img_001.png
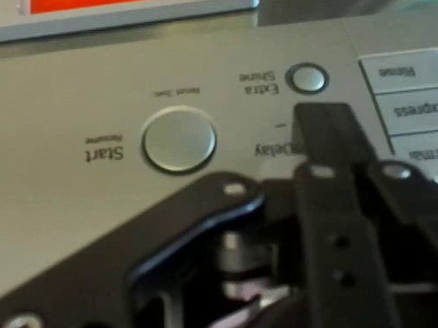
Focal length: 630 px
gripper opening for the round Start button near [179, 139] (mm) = 21
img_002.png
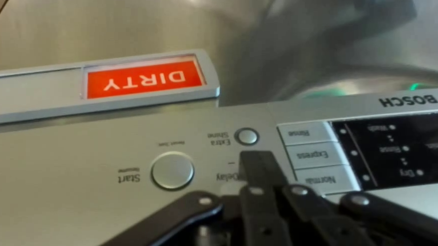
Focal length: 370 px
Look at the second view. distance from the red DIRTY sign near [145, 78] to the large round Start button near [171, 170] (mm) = 88
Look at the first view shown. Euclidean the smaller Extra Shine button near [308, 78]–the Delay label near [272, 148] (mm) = 29
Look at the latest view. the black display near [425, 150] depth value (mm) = 192
